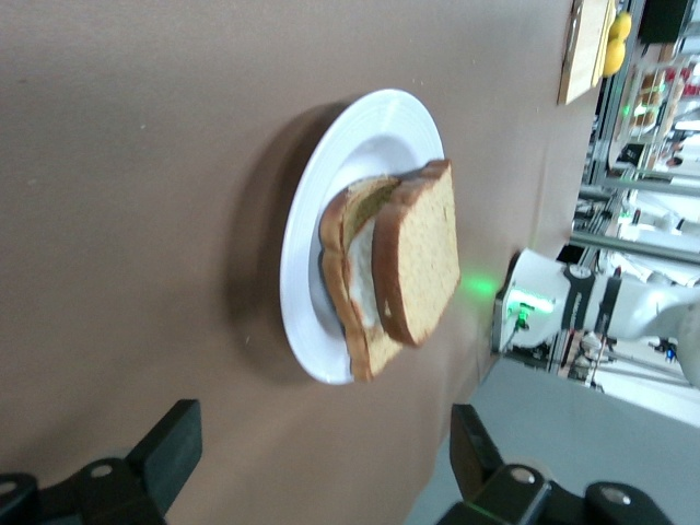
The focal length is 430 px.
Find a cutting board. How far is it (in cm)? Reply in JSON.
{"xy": [592, 16], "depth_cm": 81.4}
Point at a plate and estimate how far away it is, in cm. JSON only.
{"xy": [385, 133], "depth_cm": 30.0}
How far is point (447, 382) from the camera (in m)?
0.662
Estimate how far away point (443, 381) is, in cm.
63.9
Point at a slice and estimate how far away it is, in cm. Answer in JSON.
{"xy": [413, 245], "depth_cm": 28.1}
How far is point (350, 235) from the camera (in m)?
0.300
